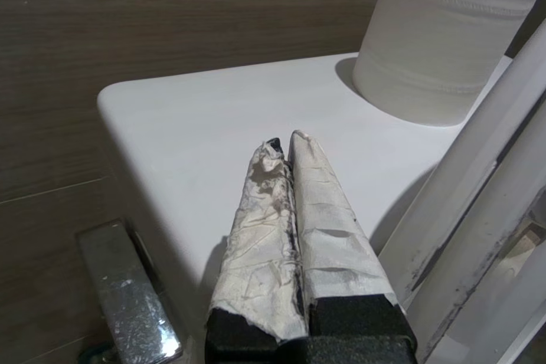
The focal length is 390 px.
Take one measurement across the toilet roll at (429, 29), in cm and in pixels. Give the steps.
Real span ≈ 9.1 cm
Edge pixels: (374, 9), (502, 55)
Span in the image = sqrt((502 - 374)^2 + (55 - 9)^2) = 136 px
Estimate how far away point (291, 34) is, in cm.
43.9
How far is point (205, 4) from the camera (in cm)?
35.9
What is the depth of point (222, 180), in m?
0.197
